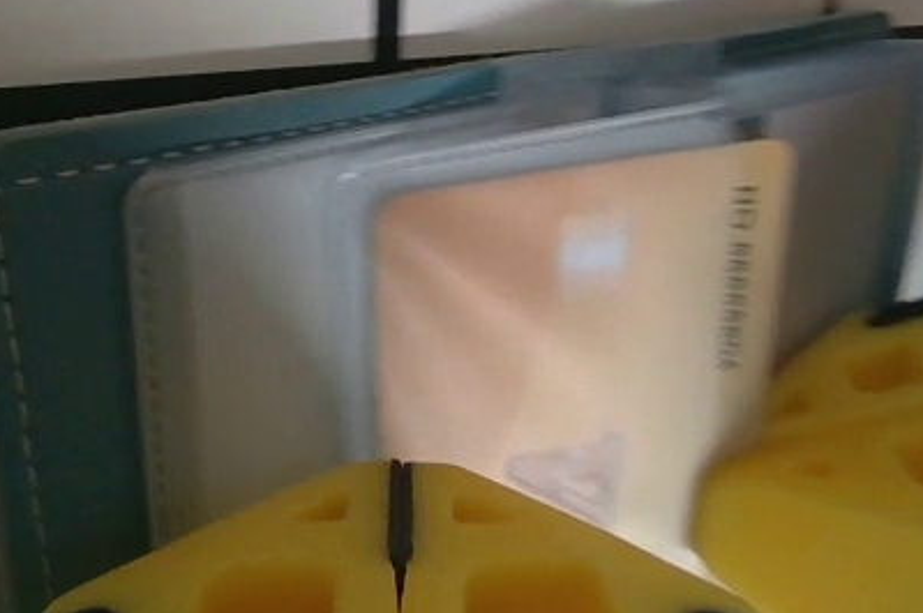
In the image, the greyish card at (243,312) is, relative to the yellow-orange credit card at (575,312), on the left.
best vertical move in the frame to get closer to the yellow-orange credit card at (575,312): up
